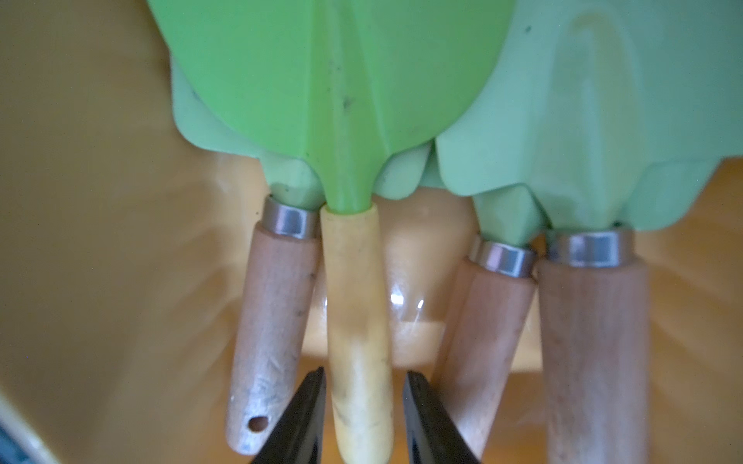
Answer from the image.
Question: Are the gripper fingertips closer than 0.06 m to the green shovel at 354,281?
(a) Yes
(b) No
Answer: a

